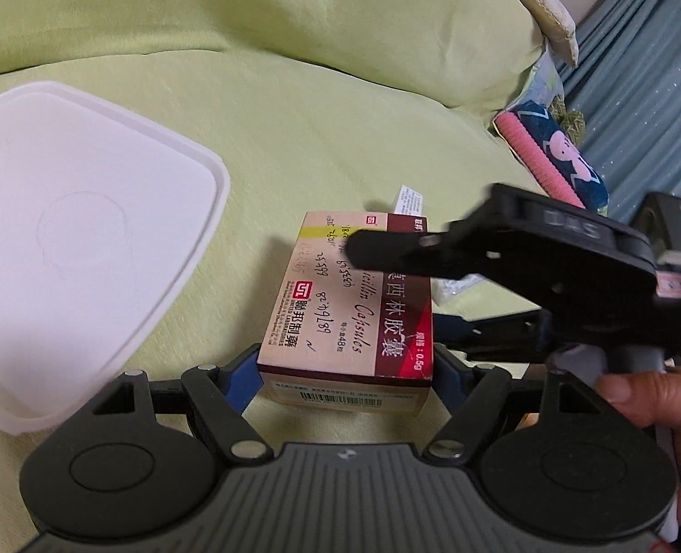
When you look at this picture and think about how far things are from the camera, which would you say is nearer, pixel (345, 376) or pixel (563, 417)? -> pixel (563, 417)
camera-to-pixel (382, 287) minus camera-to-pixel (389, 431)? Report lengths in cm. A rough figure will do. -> -3
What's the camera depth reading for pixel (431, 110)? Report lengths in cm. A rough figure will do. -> 69
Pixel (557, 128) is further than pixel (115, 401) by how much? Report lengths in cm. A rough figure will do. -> 88
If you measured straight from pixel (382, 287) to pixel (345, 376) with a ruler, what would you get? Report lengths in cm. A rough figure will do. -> 5
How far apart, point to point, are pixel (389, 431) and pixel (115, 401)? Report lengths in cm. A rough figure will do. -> 15
